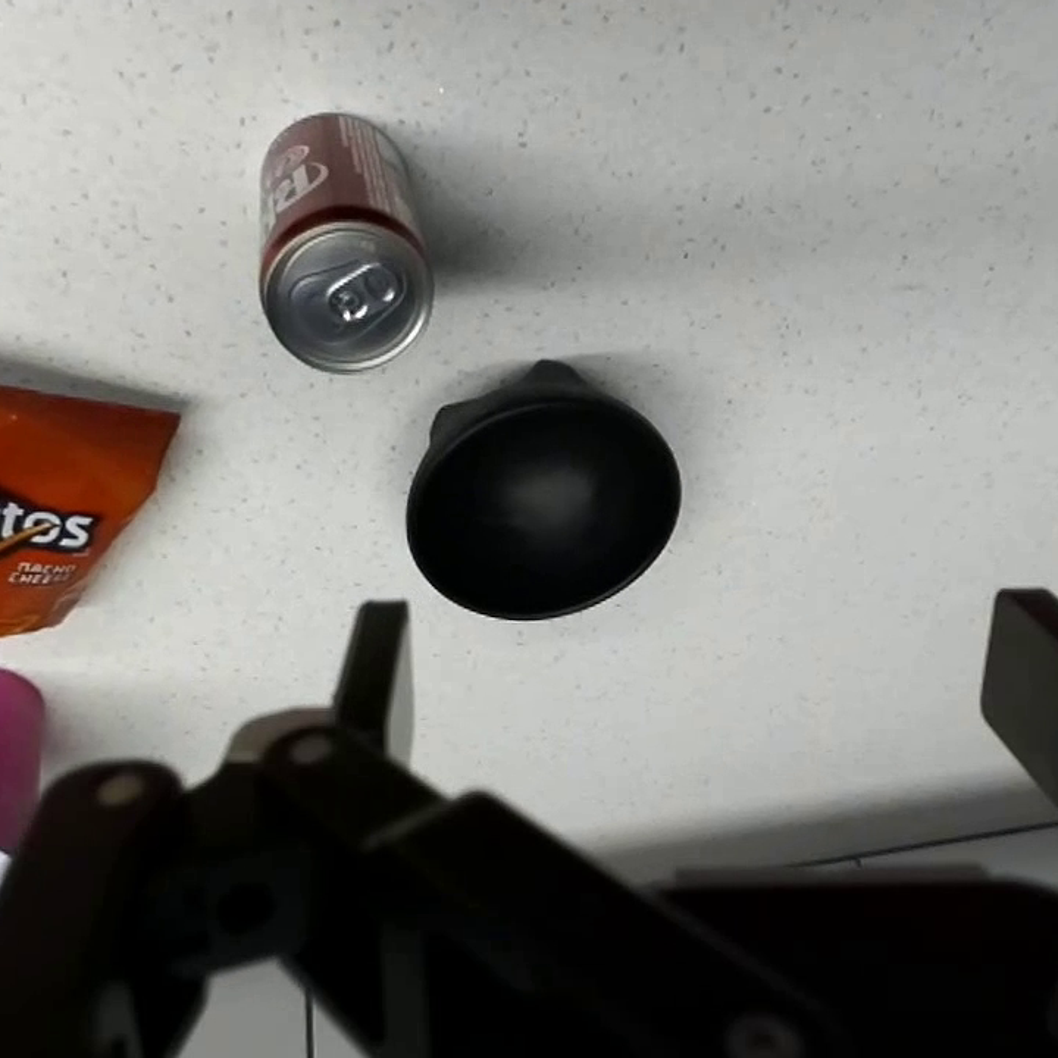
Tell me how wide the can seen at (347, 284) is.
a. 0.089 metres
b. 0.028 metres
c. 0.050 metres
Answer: c
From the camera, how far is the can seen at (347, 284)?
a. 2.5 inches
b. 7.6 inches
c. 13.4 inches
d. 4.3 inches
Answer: c
